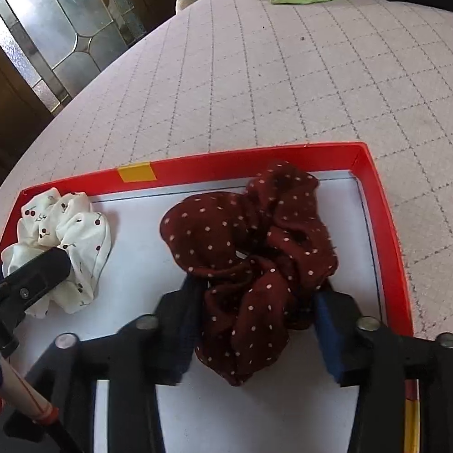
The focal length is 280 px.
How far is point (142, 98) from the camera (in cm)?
26.0
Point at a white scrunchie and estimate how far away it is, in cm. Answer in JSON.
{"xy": [69, 233], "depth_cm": 13.7}
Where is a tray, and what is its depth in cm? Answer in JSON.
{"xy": [238, 158], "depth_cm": 15.1}
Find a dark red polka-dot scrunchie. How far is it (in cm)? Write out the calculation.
Location: (260, 255)
Edges: (205, 289), (335, 251)
Size in pixels = sqrt((335 - 205)^2 + (289 - 251)^2) = 135 px
Physical size: about 5.2 cm
Distance from the camera = focal length * physical size / size in pixels = 280 * 5.2 / 135 = 10.8 cm
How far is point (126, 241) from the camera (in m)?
0.16
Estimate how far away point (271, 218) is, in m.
0.12
